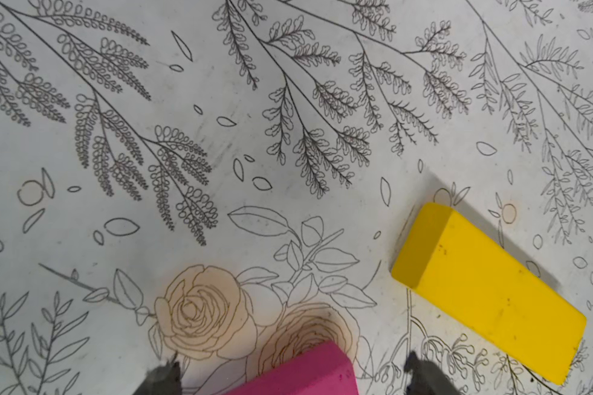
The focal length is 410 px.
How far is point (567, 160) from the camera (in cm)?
18.3
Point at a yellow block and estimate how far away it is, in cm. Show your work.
Pixel: (451, 263)
Endpoints: (470, 328), (516, 260)
Size in pixels = √((516 − 470)² + (328 − 260)²) = 82 px
True size ≈ 2.9 cm
Depth = focal length × true size / size in pixels = 410 × 2.9 / 82 = 14.5 cm
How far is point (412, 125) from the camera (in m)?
0.15
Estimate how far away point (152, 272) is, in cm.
11.6
